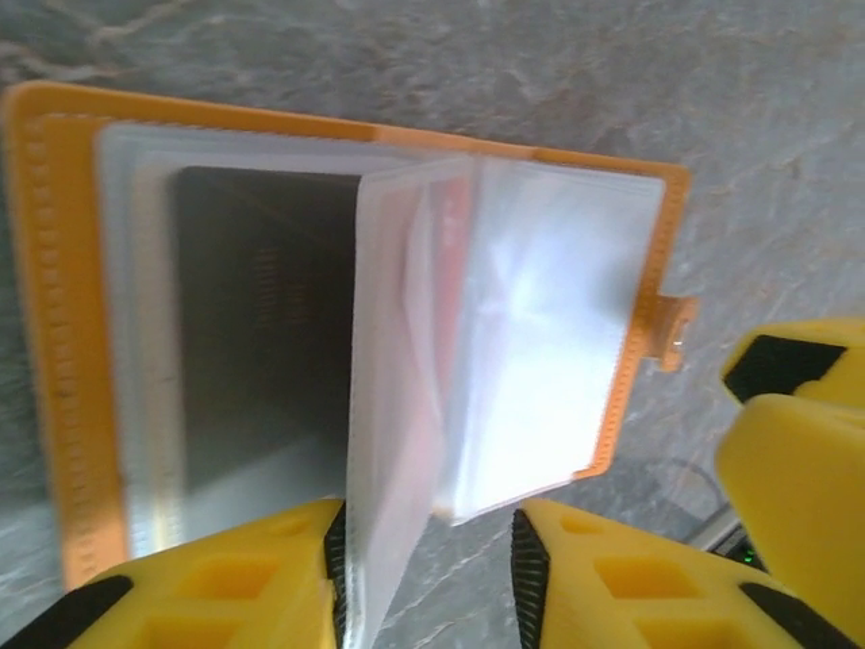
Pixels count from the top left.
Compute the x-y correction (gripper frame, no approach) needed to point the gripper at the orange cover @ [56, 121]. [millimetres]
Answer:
left: 54 millimetres, up: 66 millimetres
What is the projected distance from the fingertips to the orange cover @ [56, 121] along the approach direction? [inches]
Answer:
0.4 inches
